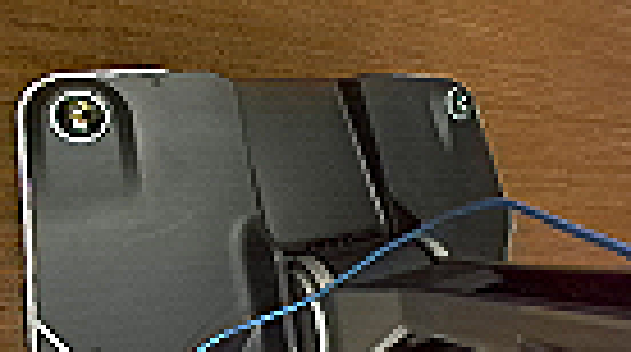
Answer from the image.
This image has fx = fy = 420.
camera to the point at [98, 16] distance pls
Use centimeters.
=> The depth is 70.2 centimeters.
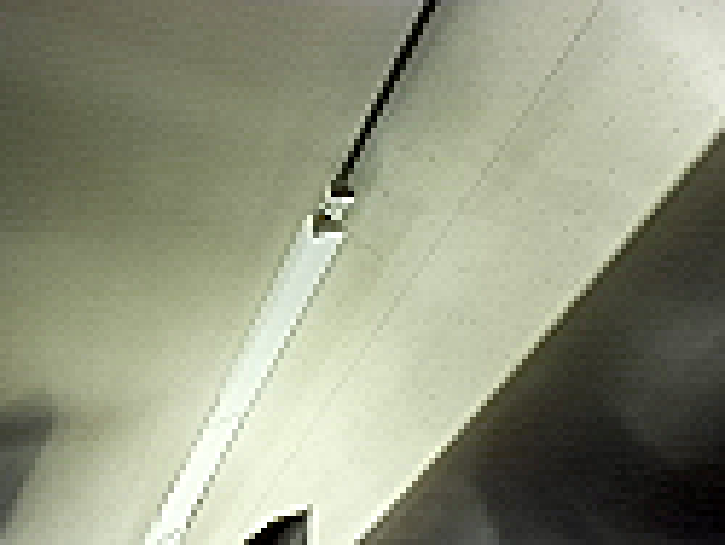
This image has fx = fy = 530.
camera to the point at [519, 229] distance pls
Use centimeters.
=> The depth is 73.2 centimeters.
